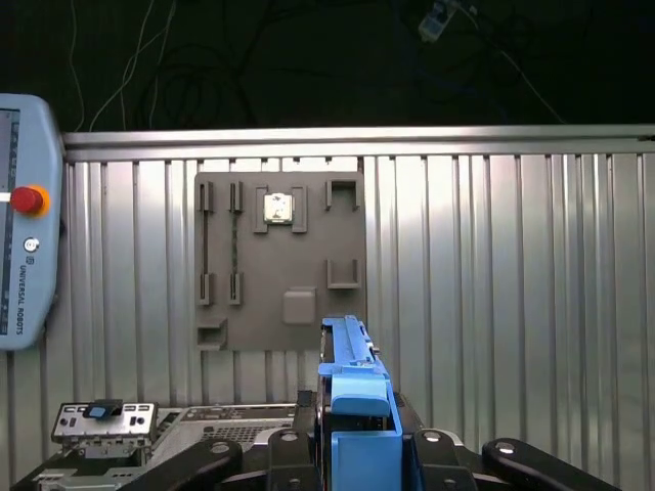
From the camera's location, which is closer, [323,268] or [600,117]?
[323,268]

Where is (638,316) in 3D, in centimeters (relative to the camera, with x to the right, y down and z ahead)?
(39.4, 8.3, 50.8)

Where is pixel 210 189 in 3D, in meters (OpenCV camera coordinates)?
(-0.138, -0.072, 0.474)

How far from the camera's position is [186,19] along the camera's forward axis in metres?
1.312

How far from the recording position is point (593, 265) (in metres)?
0.507

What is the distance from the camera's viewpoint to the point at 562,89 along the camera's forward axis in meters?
1.335

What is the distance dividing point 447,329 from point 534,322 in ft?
0.364

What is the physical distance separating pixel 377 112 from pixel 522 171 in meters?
0.894

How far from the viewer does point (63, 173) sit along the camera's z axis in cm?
49.0

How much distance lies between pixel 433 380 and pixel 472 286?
12.5 centimetres

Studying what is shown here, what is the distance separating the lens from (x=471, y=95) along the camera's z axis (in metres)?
1.330

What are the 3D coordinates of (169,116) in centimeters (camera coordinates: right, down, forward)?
(-51.7, -44.0, 131.4)

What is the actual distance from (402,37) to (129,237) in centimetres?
117.8

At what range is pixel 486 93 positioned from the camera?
133.1 centimetres

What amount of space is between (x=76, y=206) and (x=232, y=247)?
20.2cm

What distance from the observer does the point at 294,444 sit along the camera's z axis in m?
0.103

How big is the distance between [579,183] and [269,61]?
1.089m

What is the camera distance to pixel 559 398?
0.503 meters

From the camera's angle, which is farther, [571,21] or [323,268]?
[571,21]

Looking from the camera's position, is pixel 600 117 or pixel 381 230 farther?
pixel 600 117

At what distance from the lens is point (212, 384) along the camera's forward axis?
49.3cm
